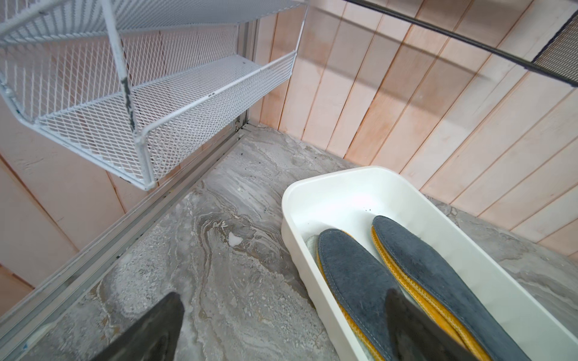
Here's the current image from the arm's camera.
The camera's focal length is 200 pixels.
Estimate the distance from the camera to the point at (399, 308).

approximately 8.3 cm

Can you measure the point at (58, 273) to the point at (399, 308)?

approximately 31.0 cm

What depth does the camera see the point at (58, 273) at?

approximately 20.8 cm

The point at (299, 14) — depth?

approximately 36.8 cm

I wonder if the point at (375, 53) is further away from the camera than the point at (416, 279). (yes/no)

yes

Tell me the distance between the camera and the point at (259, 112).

approximately 48.9 cm

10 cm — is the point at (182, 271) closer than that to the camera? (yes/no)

no

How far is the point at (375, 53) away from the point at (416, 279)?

approximately 35.4 cm

